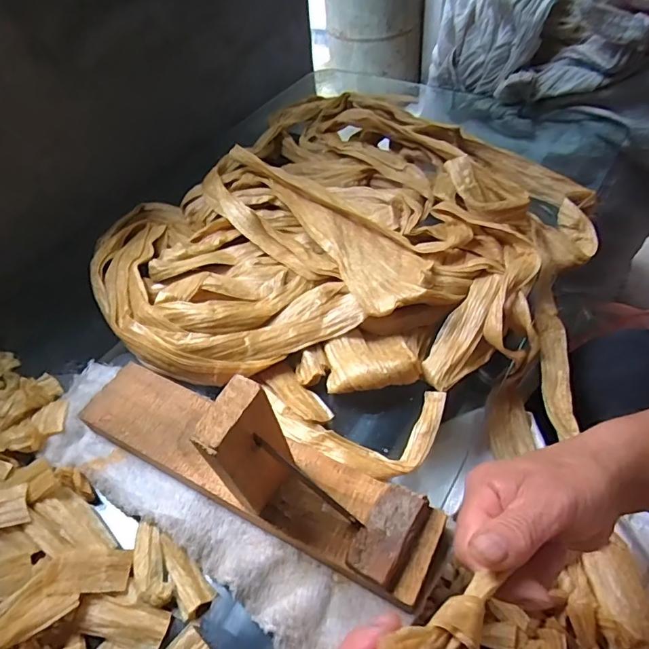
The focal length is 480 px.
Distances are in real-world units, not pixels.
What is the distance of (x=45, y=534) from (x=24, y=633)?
0.210 ft

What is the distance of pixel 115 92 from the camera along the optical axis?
21.25 inches

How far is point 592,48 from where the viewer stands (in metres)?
0.647

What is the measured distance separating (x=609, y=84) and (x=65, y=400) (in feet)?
2.423

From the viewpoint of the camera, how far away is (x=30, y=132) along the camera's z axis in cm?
49.3

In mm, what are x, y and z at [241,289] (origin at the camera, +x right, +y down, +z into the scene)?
(-74, -31, 434)

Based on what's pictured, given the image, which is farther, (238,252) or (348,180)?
(348,180)

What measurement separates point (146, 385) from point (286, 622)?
0.668 feet

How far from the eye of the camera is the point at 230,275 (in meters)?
0.449

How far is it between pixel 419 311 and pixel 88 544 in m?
0.299

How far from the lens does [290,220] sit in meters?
0.497

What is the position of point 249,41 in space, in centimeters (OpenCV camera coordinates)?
(-11.1, -41.8, 71.6)

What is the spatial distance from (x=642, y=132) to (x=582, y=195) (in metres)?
0.246

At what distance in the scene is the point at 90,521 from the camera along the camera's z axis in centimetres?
33.7

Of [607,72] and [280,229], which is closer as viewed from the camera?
[280,229]

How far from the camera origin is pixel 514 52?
681 millimetres

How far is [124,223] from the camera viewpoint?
53.5cm

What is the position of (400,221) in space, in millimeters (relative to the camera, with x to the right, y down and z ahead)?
(73, -99, 466)

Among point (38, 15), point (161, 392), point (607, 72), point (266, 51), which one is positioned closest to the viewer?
point (161, 392)

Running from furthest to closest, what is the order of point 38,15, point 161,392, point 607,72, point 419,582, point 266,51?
point 266,51, point 607,72, point 38,15, point 161,392, point 419,582

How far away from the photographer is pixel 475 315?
1.309 ft

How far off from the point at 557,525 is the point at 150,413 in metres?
0.285

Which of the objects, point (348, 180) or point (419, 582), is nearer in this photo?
point (419, 582)
